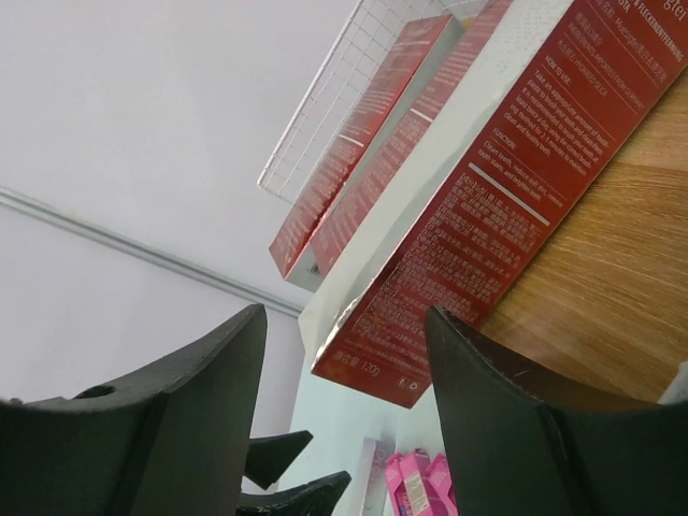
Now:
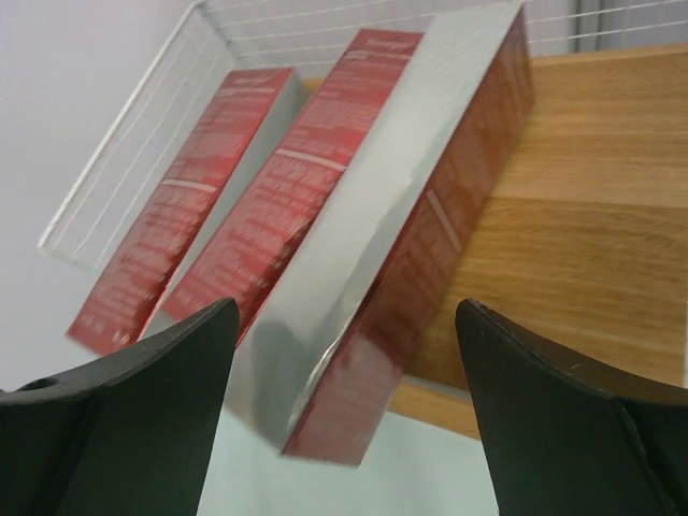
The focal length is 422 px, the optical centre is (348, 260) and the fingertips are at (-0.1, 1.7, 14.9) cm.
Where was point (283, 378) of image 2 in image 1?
[329, 316]
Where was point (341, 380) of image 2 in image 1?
[373, 328]
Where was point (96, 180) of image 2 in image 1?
[294, 135]
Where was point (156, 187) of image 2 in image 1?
[335, 138]
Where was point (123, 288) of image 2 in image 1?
[296, 221]
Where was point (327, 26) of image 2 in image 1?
out of view
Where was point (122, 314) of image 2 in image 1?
[292, 241]
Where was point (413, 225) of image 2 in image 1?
[447, 199]
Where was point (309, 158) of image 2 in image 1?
[426, 118]
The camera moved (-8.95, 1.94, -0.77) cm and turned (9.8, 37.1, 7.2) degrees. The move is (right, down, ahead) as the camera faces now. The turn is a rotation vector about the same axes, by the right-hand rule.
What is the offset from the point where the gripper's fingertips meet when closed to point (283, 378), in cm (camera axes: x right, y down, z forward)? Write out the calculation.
Match in image 1: (329, 316)
Lens distortion: small
With the camera's turn undone = (329, 316) rotated by (-9.8, -37.1, -7.2) degrees = (6, 448)
Shift in x = 6 - 283 = -277 px
Pixels from centre = 6 - 348 = -342 px
Depth = (focal length × move right - pixels from centre × move ahead) / shift = (422 × (-8.95) - (-342) × (-0.77)) / (-277) = (-3776.9 - 263.34) / (-277) = -4040.24 / (-277) = 14.6 cm
Right of the camera = (x - centre x) × depth / focal length = (283 - 348) × 14.6 / 422 = -2.2 cm
Down from the camera = (y - centre y) × depth / focal length = (378 - 260) × 14.6 / 422 = 4.1 cm
Offset = (right, down, depth) - fingertips = (-2.2, 4.1, 14.6) - (-0.1, 1.7, 14.9) = (-2.1, 2.4, -0.3) cm
Between the fingers? maybe
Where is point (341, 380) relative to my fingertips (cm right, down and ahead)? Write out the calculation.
Match in image 1: (373, 328)
Lens distortion: small
With the camera's turn undone = (373, 328) rotated by (-9.8, -37.1, -7.2) degrees = (77, 445)
Shift in x = 77 - 341 = -264 px
Pixels from centre = 77 - 348 = -271 px
Depth = (focal length × move right - pixels from centre × move ahead) / shift = (422 × (-8.95) - (-271) × (-0.77)) / (-264) = (-3776.9 - 208.67) / (-264) = -3985.57 / (-264) = 15.1 cm
Right of the camera = (x - centre x) × depth / focal length = (341 - 348) × 15.1 / 422 = -0.3 cm
Down from the camera = (y - centre y) × depth / focal length = (380 - 260) × 15.1 / 422 = 4.3 cm
Offset = (right, down, depth) - fingertips = (-0.3, 4.3, 15.1) - (-0.1, 1.7, 14.9) = (-0.2, 2.6, 0.2) cm
Between the fingers? maybe
